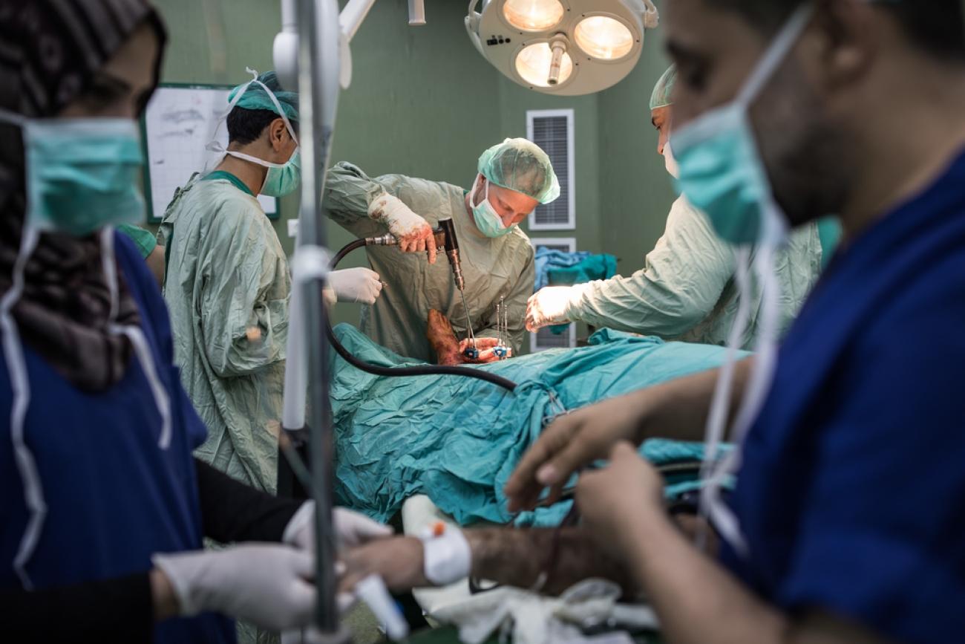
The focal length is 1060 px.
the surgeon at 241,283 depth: 2.13 m
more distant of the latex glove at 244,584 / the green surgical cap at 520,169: the green surgical cap
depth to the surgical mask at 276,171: 2.33 m
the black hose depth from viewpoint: 2.29 m
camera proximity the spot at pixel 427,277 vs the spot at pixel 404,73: the spot at pixel 427,277
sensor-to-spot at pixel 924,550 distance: 1.06 m
